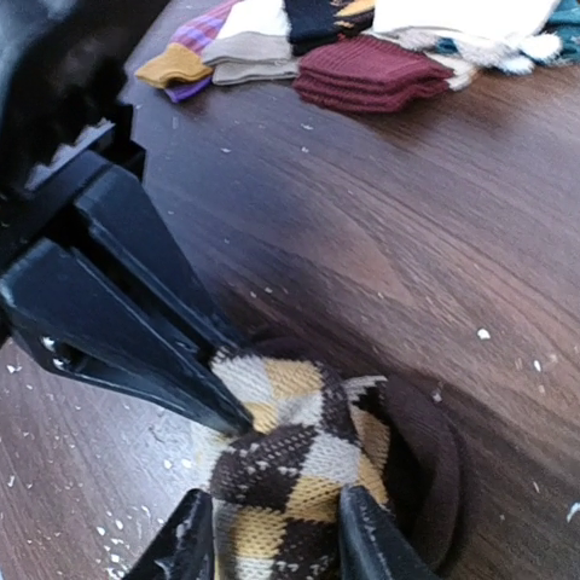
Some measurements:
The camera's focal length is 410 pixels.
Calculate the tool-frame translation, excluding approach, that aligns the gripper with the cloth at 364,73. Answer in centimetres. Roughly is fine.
4 centimetres to the right / 11 centimetres up

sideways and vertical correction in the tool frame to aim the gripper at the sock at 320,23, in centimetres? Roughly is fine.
3 centimetres to the right / 15 centimetres up

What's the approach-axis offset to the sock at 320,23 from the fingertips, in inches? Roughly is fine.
7 inches

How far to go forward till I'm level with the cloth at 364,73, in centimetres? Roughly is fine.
13 centimetres

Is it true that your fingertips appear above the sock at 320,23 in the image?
no

